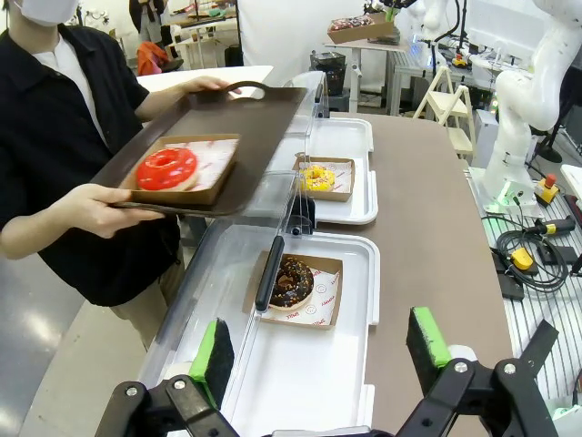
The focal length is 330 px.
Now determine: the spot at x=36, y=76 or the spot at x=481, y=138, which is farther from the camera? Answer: The spot at x=481, y=138
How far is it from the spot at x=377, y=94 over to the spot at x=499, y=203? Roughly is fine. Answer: About 243 cm
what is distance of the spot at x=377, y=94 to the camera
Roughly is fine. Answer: About 299 cm
